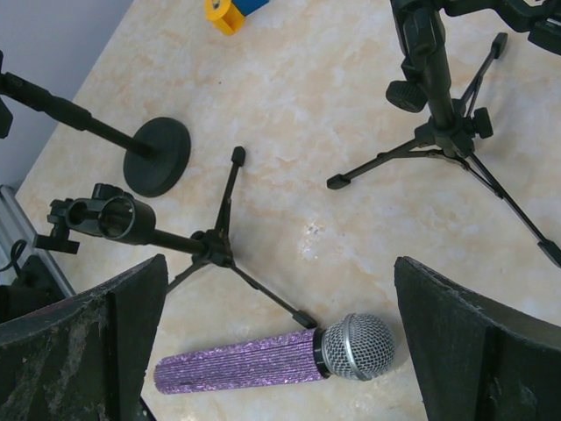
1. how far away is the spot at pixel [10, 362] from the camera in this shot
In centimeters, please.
Estimated at 6.5 cm.
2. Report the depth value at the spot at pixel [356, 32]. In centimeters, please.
40.6 cm or so.
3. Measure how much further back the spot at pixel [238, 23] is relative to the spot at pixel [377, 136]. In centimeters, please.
13.4 cm farther.
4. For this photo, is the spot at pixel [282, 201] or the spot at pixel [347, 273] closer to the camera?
The spot at pixel [347, 273].
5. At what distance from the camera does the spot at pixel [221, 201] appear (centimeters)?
Depth: 43.9 cm.
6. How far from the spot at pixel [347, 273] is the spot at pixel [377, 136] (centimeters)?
About 13.4 cm apart.
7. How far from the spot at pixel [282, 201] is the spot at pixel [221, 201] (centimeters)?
Looks like 8.2 cm.
